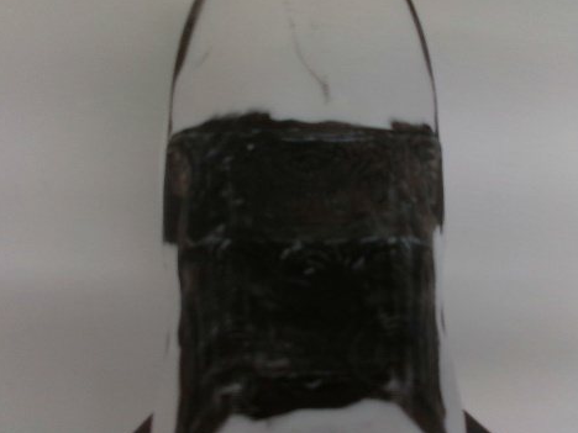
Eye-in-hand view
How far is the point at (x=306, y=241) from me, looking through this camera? Somewhere near 7.9 cm.
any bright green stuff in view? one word No
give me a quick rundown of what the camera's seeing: A blurry close-up of a pale, rounded shape with a dark outline and a big black patch across its middle and lower part. The background is plain and whitish-grey. It's hard to say what the object actually is.
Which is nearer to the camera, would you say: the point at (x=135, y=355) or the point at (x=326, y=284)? The point at (x=326, y=284), by the look of it.
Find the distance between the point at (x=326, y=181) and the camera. Looks like 8.1 cm.
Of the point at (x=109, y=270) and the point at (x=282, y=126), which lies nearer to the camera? The point at (x=282, y=126), I think.
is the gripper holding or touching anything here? I can't tell from this view, since no gripper fingers are clearly visible.
